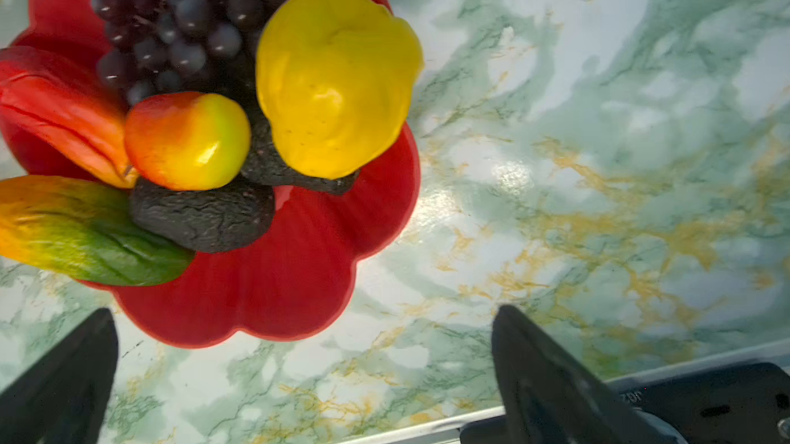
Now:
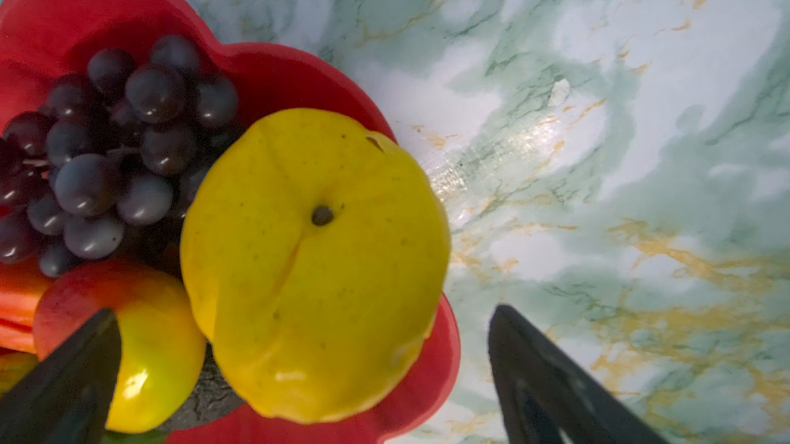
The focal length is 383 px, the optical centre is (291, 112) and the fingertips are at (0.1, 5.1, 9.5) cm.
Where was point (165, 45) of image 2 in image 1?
out of view
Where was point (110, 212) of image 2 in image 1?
[202, 41]
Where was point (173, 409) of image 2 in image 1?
[225, 179]
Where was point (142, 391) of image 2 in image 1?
[210, 160]
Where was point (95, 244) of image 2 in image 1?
[189, 61]
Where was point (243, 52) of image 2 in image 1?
out of view
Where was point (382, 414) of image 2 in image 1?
[355, 241]
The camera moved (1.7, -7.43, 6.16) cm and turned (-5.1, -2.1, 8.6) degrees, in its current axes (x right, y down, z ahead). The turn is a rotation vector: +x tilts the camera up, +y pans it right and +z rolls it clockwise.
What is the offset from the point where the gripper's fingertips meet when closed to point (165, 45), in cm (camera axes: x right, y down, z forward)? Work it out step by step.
Match in image 1: out of view, so can't triangulate
Estimated depth ≈ 12.5 cm
Right of the camera = (x - centre x) · depth / focal length = (165 - 291) · 12.5 / 383 = -4.1 cm
Down from the camera = (y - centre y) · depth / focal length = (45 - 112) · 12.5 / 383 = -2.2 cm
Offset = (right, down, depth) - fingertips = (-4.1, -2.2, 12.5) - (0.1, 5.1, 9.5) = (-4.2, -7.3, 3.0) cm
If I closed now, would that point be between the fingertips? no
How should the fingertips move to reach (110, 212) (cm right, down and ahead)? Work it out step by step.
Match in image 1: (202, 41)
Lens distortion: small
With the camera's turn undone = (202, 41) rotated by (5.1, 2.1, -8.6) degrees = (203, 19)
Parallax in y = 19 - 212 = -193 px
Pixels from centre = 19 - 112 = -93 px
Depth = (focal length · move down - pixels from centre · move ahead) / parallax = (383 · (-7.43) - (-93) · 6.16) / (-193) = (-2845.69 - (-572.88)) / (-193) = -2272.81 / (-193) = 11.8 cm
Right of the camera ≈ -5.6 cm
Down from the camera ≈ 2.9 cm
Offset = (right, down, depth) - fingertips = (-5.6, 2.9, 11.8) - (0.1, 5.1, 9.5) = (-5.7, -2.2, 2.3) cm
If I closed now, would that point be between the fingertips? no
